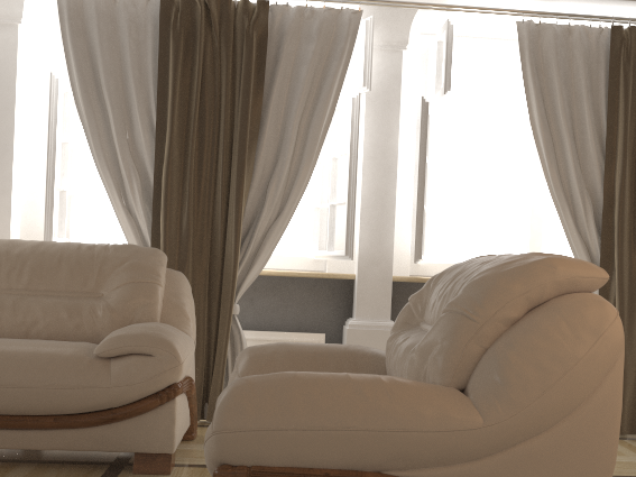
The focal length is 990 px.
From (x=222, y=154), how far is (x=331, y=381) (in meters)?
2.91

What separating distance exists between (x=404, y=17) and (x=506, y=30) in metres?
0.73

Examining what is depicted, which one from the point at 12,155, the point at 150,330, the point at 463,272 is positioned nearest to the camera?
the point at 463,272

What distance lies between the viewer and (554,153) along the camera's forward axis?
5338 mm

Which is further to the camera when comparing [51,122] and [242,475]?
[51,122]

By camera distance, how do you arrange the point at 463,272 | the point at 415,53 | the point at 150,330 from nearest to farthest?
the point at 463,272
the point at 150,330
the point at 415,53

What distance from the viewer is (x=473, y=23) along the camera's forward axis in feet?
19.2

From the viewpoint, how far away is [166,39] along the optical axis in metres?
5.20

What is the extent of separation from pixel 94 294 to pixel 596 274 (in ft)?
8.39

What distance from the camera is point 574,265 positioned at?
2.56 metres

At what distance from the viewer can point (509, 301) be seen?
8.26 ft

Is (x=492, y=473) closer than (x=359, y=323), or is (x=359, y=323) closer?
(x=492, y=473)

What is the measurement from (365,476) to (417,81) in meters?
4.04

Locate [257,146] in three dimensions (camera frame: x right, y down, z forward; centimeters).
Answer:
(-31, -48, 526)

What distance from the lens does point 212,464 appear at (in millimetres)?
2379

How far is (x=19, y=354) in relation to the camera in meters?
3.87

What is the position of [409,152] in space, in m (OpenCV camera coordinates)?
(0.56, -0.52, 6.03)

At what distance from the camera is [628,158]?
5.26 metres

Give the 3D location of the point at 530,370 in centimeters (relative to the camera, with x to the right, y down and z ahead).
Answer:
(52, 32, 239)

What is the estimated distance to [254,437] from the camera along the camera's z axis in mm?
2322

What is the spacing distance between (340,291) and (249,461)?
3.68 meters

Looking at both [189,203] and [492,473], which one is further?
[189,203]

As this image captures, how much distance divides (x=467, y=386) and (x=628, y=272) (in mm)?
2988
